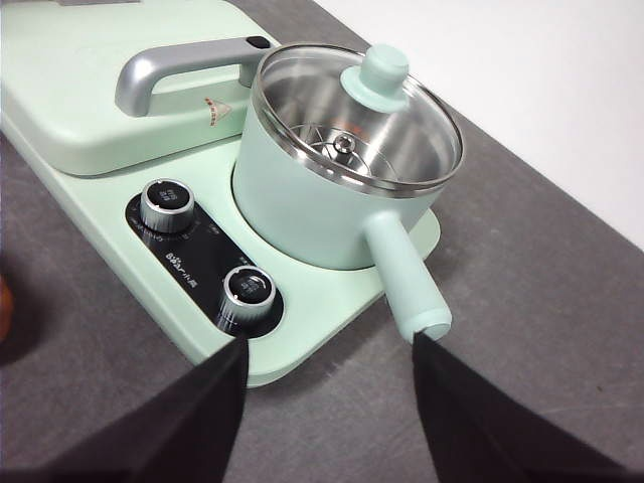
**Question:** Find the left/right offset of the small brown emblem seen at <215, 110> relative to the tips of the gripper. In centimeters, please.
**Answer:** Best guess: 9.1 centimeters left.

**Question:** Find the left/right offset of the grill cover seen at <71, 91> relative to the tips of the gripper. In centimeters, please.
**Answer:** Best guess: 17.9 centimeters left.

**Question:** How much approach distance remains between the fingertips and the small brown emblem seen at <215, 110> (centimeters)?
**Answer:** 27.0 centimeters from the fingertips.

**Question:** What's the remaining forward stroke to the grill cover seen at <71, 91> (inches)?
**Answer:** About 9.0 inches.

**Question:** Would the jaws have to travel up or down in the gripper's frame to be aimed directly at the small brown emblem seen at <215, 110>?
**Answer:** Move the gripper up.

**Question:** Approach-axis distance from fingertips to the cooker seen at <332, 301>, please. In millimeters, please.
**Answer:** 178 millimeters more.

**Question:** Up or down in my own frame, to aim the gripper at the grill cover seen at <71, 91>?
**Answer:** Shift up.

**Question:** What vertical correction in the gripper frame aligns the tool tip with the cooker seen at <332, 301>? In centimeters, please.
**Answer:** Go 8.4 centimeters down.

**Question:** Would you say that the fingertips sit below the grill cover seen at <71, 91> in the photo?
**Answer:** Yes.

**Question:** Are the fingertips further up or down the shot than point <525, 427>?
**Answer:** In the shot, the fingertips appear further up.

